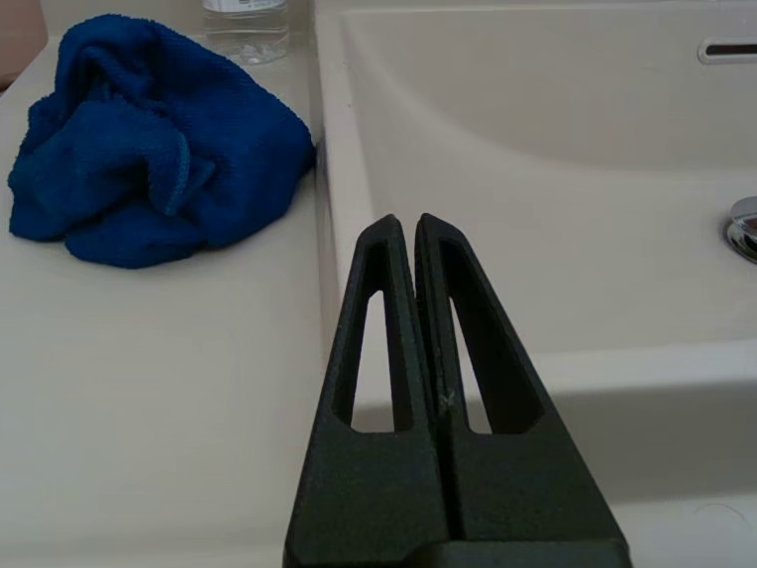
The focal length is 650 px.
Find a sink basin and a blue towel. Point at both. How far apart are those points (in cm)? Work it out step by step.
Sink basin: pixel (573, 100), depth ≈ 47.5 cm
Blue towel: pixel (167, 155), depth ≈ 26.2 cm
Offset in the image plane ≈ 25.0 cm
Depth offset = 47.5 - 26.2 = 21.3 cm
Straight-line distance = √(offset in the image plane² + depth offset²) = √(25.0² + 21.3²) = 32.8 cm
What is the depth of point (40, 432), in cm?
23.3
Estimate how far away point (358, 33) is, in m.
0.444
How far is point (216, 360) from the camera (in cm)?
25.9
